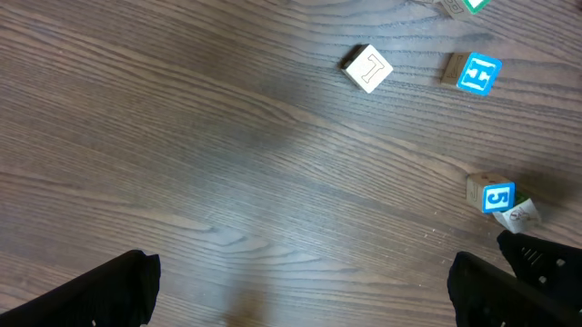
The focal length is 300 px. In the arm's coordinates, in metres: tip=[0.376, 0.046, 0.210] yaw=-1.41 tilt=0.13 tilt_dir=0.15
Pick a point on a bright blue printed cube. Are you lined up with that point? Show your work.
Bright blue printed cube: pixel (471, 72)
Going straight down, the gripper lands at: (291, 129)
Gap right in the image: about 0.155 m
Gap up in the image: about 0.059 m
Image right, in the arm's axes = (cos(yaw), sin(yaw)) = (cos(-1.41), sin(-1.41)) = (0.160, -0.987)
Image up, in the arm's axes = (-sin(yaw), cos(yaw)) = (0.987, 0.160)
Move = gap right * image right + gap up * image up = 0.155 * (0.160, -0.987) + 0.059 * (0.987, 0.160) = (0.083, -0.144) m
Target = tip + move = (0.376, 0.046) + (0.083, -0.144) = (0.459, -0.098) m
Length of the move = sqrt(0.083^2 + (-0.144)^2) = 0.166 m
Lined up (within 0.02 m)? 0.166 >= 0.02, so no
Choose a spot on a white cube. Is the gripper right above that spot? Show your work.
White cube: pixel (368, 68)
Going straight down, the gripper lands at: (291, 129)
Gap right in the image: about 0.066 m
Gap up in the image: about 0.060 m
Image right, in the arm's axes = (cos(yaw), sin(yaw)) = (cos(-1.41), sin(-1.41)) = (0.160, -0.987)
Image up, in the arm's axes = (-sin(yaw), cos(yaw)) = (0.987, 0.160)
Move = gap right * image right + gap up * image up = 0.066 * (0.160, -0.987) + 0.060 * (0.987, 0.160) = (0.070, -0.056) m
Target = tip + move = (0.376, 0.046) + (0.070, -0.056) = (0.446, -0.010) m
Length of the move = sqrt(0.070^2 + (-0.056)^2) = 0.090 m
Lined up (within 0.02 m)? 0.090 >= 0.02, so no
